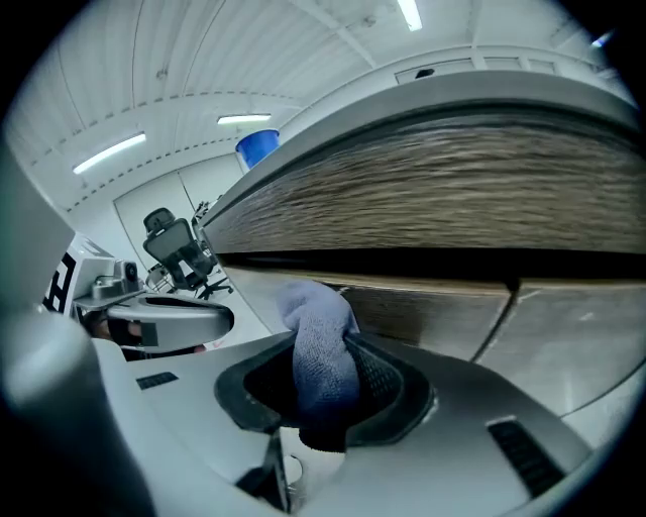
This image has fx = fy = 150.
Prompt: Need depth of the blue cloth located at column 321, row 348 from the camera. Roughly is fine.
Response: 7 centimetres

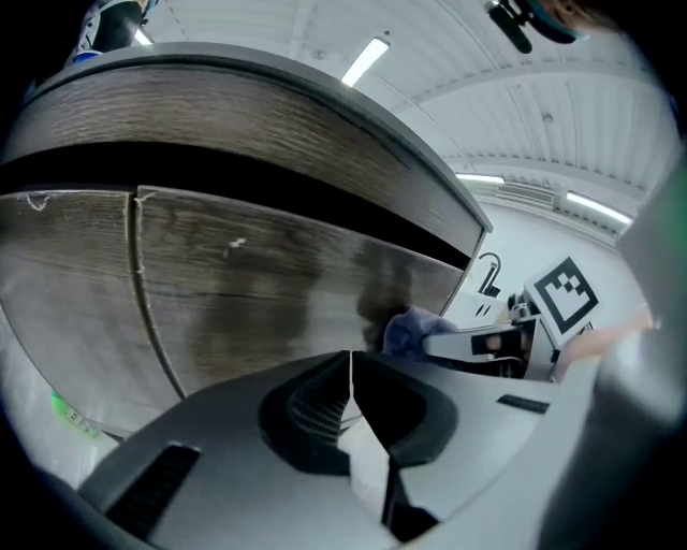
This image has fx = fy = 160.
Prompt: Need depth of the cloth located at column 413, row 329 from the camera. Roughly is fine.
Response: 18 centimetres

